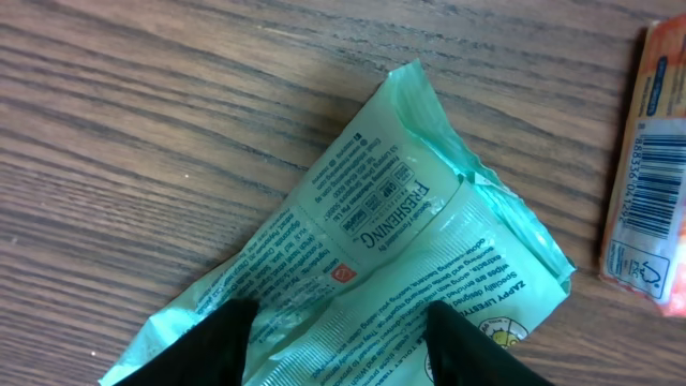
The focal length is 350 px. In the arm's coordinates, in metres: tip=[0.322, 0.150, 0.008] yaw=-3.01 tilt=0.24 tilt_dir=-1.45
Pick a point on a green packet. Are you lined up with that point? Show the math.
Green packet: at (401, 231)
Where the gripper would land: (339, 319)
Offset right in the picture ≈ 0.016 m
Offset up in the picture ≈ 0.026 m
Picture right, in the arm's axes = (cos(yaw), sin(yaw)) = (cos(-3.01), sin(-3.01)) = (-0.991, -0.131)
Picture up, in the arm's axes = (-sin(yaw), cos(yaw)) = (0.131, -0.991)
Move = offset right * picture right + offset up * picture up = 0.016 * (-0.991, -0.131) + 0.026 * (0.131, -0.991) = (-0.012, -0.028) m
Goal = tip + move = (0.322, 0.150) + (-0.012, -0.028) = (0.310, 0.122) m
Distance to move = sqrt((-0.012)^2 + (-0.028)^2) = 0.030 m
Lined up (within 0.02 m)? 0.030 >= 0.02, so no
